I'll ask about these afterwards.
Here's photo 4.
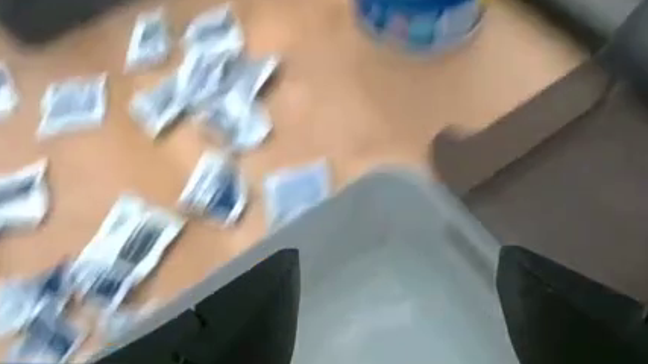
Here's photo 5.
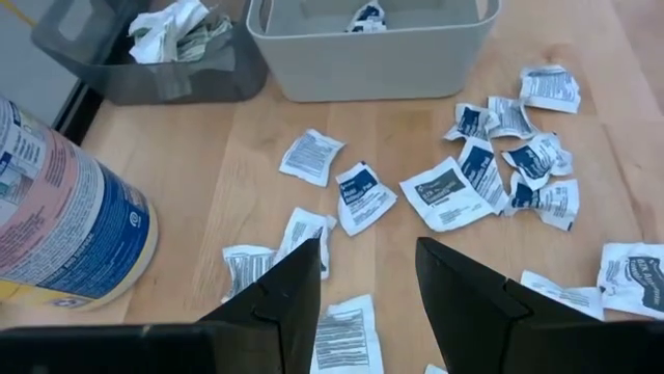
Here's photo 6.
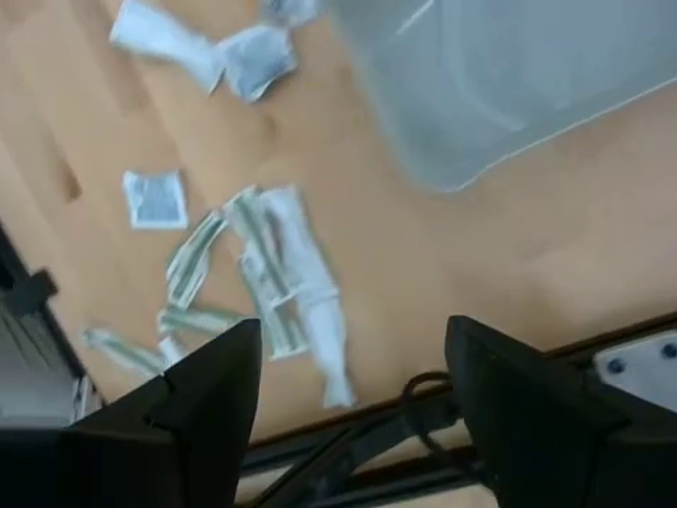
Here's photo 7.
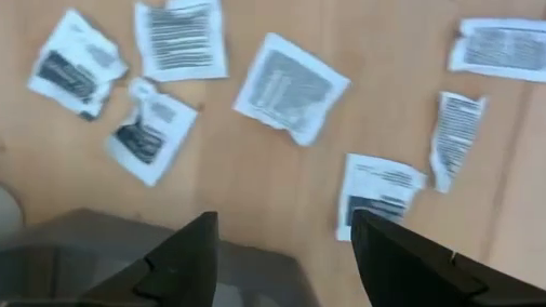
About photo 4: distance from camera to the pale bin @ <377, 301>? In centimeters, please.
about 29.3 centimetres
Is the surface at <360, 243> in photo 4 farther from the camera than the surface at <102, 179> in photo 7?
yes
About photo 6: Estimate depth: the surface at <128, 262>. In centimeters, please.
about 36.1 centimetres
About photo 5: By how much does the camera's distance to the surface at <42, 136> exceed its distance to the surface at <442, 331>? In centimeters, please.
about 10.0 centimetres
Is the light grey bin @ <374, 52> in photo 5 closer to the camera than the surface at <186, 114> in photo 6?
yes
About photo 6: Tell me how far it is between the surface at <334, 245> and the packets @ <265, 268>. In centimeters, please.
about 5.4 centimetres
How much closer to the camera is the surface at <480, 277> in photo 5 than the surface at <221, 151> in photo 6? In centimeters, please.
25.1 centimetres
